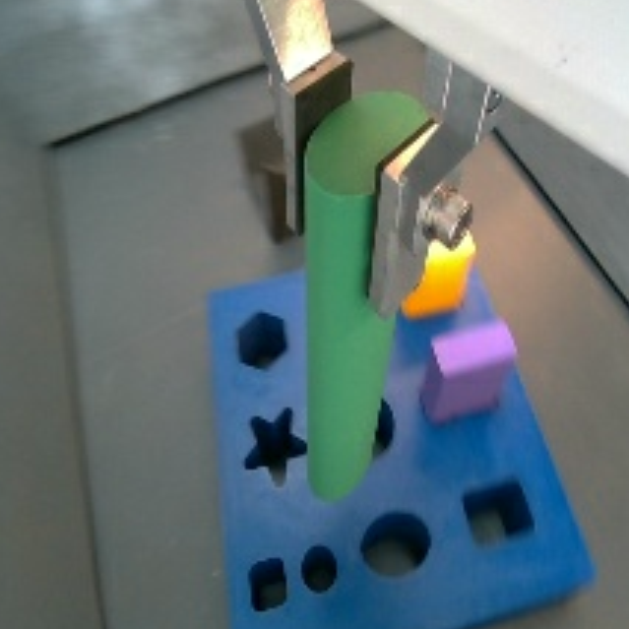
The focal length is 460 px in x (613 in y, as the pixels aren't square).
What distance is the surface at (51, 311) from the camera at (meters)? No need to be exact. 0.43
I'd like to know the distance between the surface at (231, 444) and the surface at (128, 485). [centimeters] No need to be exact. 11
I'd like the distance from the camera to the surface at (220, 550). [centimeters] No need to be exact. 35
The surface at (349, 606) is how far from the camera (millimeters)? 279
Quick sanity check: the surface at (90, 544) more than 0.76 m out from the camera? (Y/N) N
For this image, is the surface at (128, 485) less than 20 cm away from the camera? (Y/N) N
